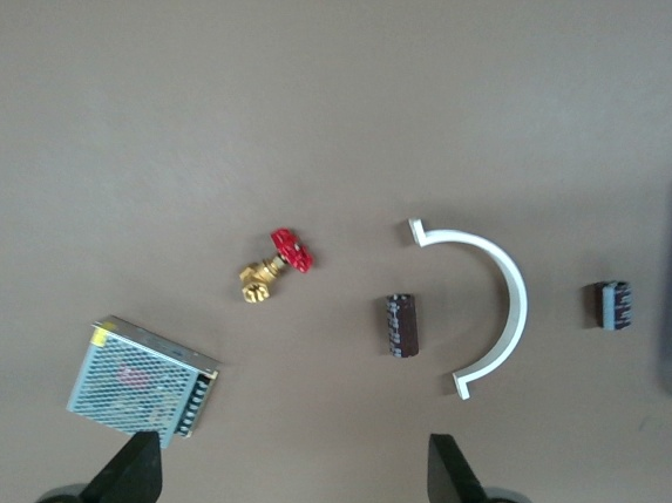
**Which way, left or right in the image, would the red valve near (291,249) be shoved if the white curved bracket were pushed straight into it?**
left

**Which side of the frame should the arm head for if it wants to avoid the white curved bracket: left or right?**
left

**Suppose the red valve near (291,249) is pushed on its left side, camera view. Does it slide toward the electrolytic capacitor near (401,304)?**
yes

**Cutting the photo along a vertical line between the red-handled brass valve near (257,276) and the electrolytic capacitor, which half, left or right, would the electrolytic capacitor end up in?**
right

